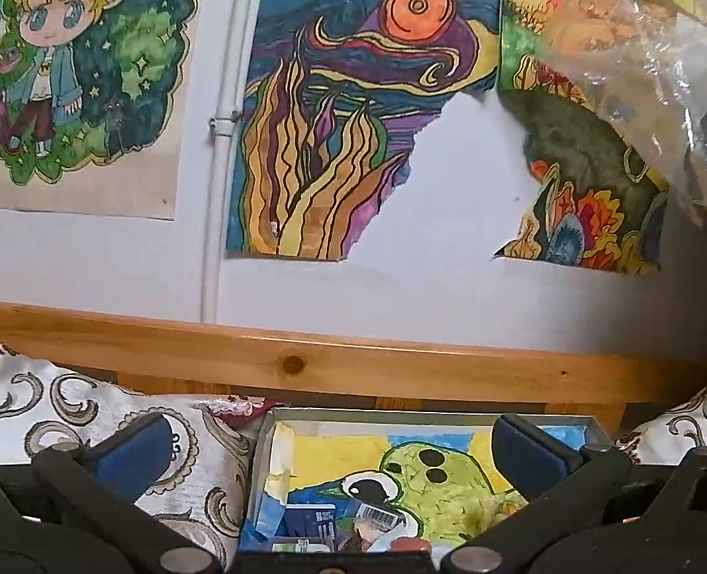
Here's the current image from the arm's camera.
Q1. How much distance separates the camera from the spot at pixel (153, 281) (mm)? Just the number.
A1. 498

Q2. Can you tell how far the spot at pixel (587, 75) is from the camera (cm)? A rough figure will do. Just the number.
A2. 42

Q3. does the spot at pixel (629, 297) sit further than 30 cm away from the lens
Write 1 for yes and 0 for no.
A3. 1

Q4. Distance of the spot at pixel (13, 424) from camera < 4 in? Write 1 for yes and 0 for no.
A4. 0

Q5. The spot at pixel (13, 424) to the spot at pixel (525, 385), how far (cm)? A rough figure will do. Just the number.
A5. 47

